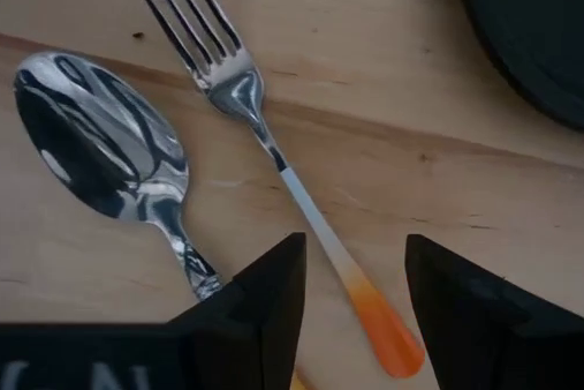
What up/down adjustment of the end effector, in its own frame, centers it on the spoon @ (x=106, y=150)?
Up: 1.0 inches
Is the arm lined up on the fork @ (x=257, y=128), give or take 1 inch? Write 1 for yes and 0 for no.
0
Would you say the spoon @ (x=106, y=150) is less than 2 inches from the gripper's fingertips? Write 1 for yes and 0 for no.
0
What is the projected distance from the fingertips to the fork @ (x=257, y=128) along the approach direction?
Approximately 1.4 inches
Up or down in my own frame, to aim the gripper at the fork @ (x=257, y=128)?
Up
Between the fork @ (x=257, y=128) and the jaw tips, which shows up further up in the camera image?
The fork @ (x=257, y=128)
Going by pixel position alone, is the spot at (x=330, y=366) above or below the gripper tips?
Below
